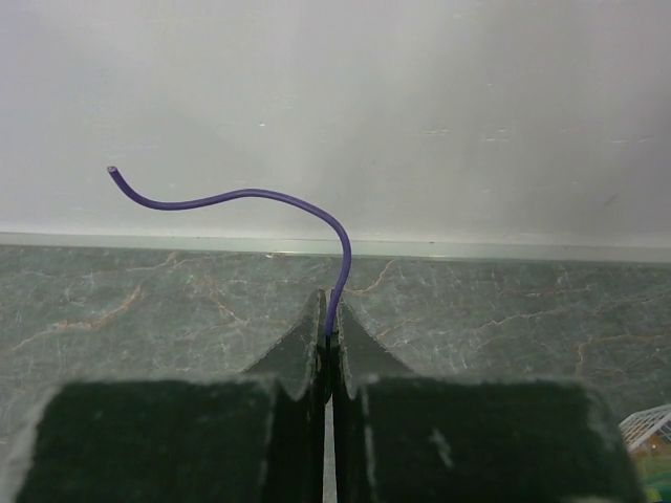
From the surface at (523, 416), how far is the surface at (521, 336)? A rough figure will do. Write numbers in words. four hundred eighty-nine millimetres
From the surface at (449, 92), how far is the surface at (589, 41)? A rough figure will do. Write numbers in words. one hundred six millimetres
From the surface at (542, 296), how far is the surface at (439, 192)? A rough figure will do. Write numbers in words. one hundred eighty millimetres
From where this photo was taken, how far away is the surface at (589, 41)? A rough figure will do. Write numbers in words. three hundred three millimetres
Of the surface at (449, 92) and the surface at (439, 192), which lies nearer to the camera? the surface at (449, 92)
Give me the depth of the surface at (521, 336). A rough figure will do. Write numbers in words. four hundred seventy millimetres
